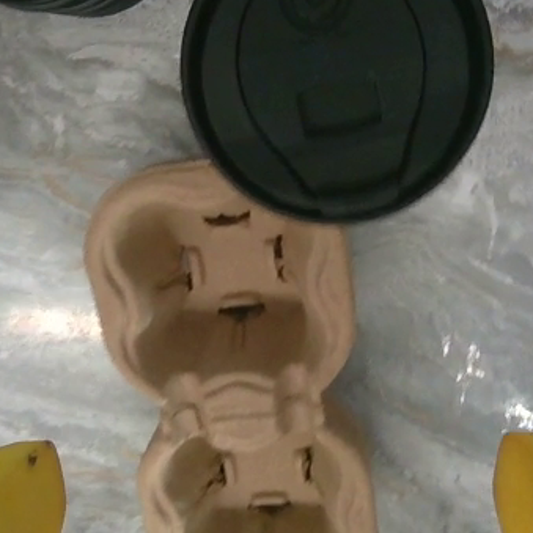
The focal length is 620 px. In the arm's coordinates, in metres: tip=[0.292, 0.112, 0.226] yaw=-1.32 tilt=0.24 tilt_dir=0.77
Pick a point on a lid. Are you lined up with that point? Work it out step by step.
Lid: at (338, 52)
Spot straight below the gripper: (321, 240)
Error right in the picture ≈ 0.007 m
Error up in the picture ≈ 0.064 m
Picture right, in the arm's axes = (cos(yaw), sin(yaw)) = (cos(-1.32), sin(-1.32)) = (0.248, -0.969)
Picture up, in the arm's axes = (-sin(yaw), cos(yaw)) = (0.969, 0.248)
Move = error right × picture right + error up × picture up = 0.007 × (0.248, -0.969) + 0.064 × (0.969, 0.248) = (0.064, 0.009) m
New position = tip + move = (0.292, 0.112) + (0.064, 0.009) = (0.356, 0.121) m
Distance to move = √(0.064² + 0.009²) = 0.065 m
Lined up (within 0.02 m)? 0.065 ≥ 0.02, so no
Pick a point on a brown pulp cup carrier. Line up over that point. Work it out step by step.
Brown pulp cup carrier: at (227, 296)
Spot straight below the gripper: (321, 240)
Error right in the picture ≈ -0.046 m
Error up in the picture ≈ -0.038 m
Picture right, in the arm's axes = (cos(yaw), sin(yaw)) = (cos(-1.32), sin(-1.32)) = (0.248, -0.969)
Picture up, in the arm's axes = (-sin(yaw), cos(yaw)) = (0.969, 0.248)
Move = error right × picture right + error up × picture up = -0.046 × (0.248, -0.969) + (-0.038) × (0.969, 0.248) = (-0.048, 0.035) m
New position = tip + move = (0.292, 0.112) + (-0.048, 0.035) = (0.244, 0.147) m
Distance to move = √((-0.048)² + 0.035²) = 0.059 m
Already lined up (within 0.02 m)? 0.059 ≥ 0.02, so no
